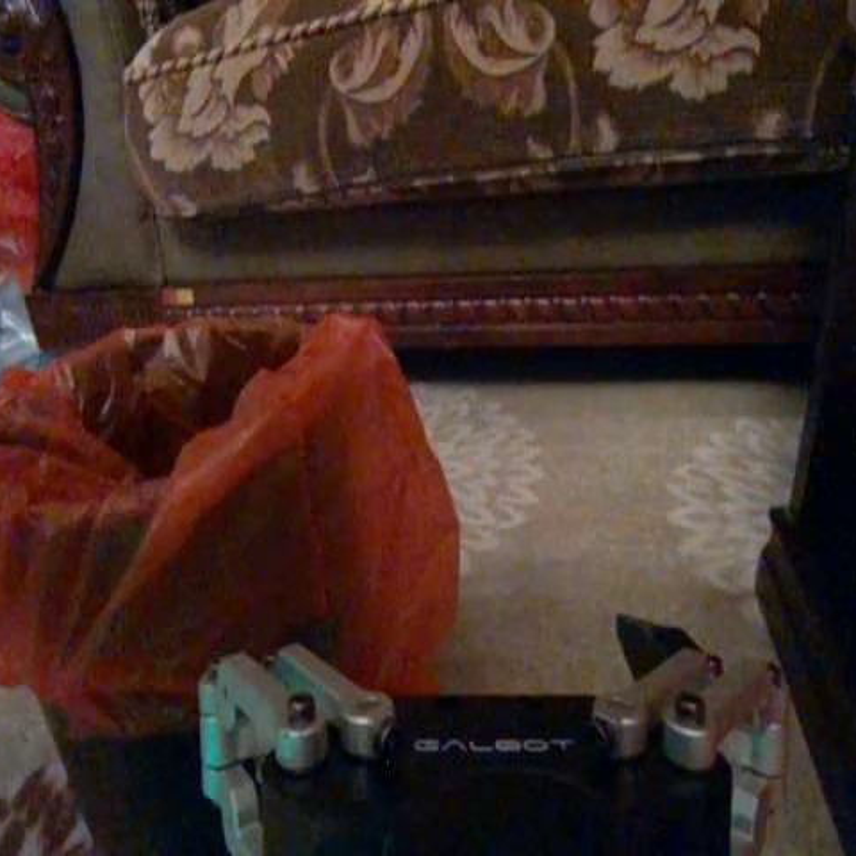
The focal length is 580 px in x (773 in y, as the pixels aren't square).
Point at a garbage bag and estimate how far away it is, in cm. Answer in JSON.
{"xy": [198, 491], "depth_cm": 27.9}
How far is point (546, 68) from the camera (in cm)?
70.2
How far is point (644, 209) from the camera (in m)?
0.81
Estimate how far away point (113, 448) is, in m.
0.41
